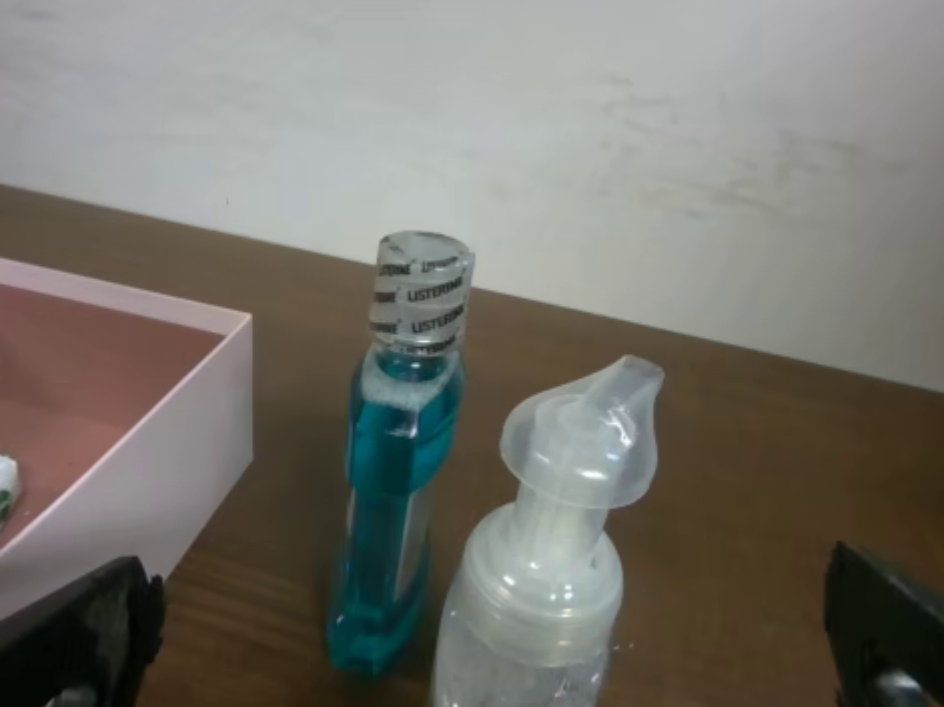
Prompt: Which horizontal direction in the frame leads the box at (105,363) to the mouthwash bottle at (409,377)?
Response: Right

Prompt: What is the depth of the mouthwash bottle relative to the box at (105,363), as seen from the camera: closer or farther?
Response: Closer

